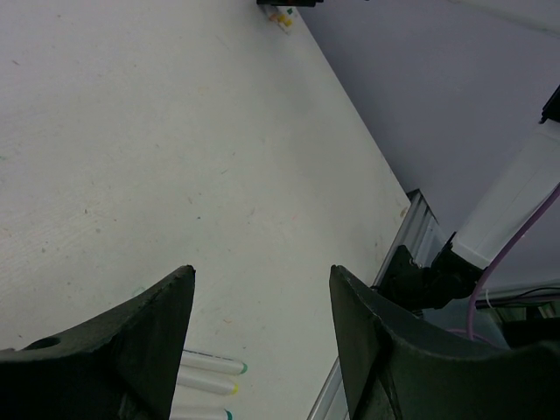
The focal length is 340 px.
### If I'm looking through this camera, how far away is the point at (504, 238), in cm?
41.8 centimetres

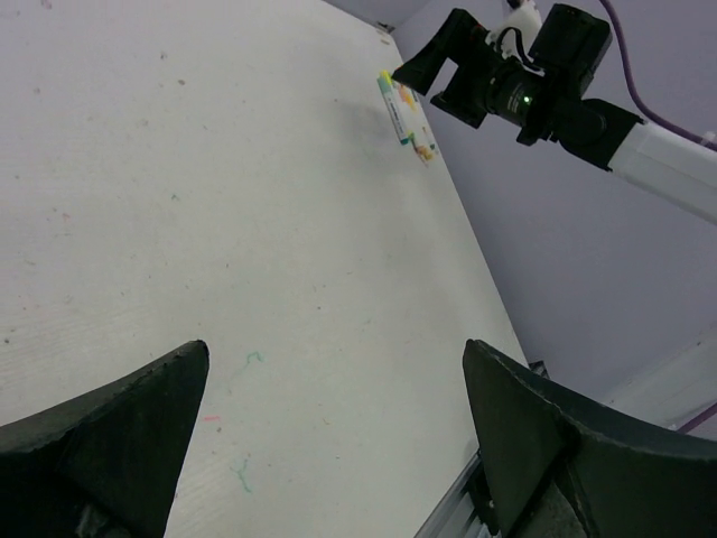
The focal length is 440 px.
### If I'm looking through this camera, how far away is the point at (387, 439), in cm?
45.3 centimetres

